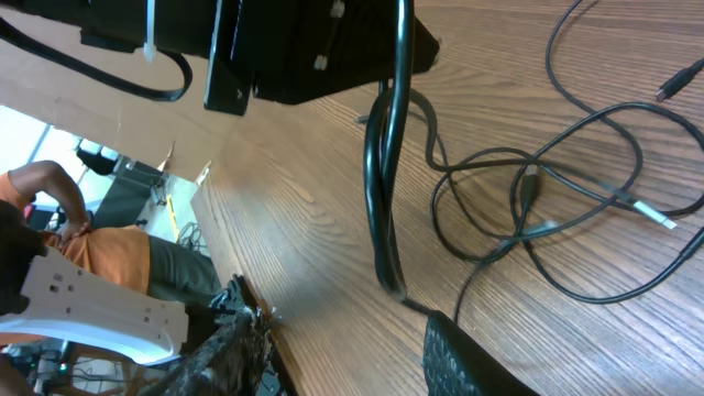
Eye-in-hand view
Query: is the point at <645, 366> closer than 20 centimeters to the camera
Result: Nope
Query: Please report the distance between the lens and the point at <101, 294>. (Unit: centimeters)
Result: 35.1 centimeters
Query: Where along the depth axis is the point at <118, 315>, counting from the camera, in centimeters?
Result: 36.4 centimeters
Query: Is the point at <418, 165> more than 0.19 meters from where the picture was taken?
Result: Yep
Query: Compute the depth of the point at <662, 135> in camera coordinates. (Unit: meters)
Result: 0.307 meters
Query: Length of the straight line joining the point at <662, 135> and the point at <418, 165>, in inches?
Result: 9.8 inches
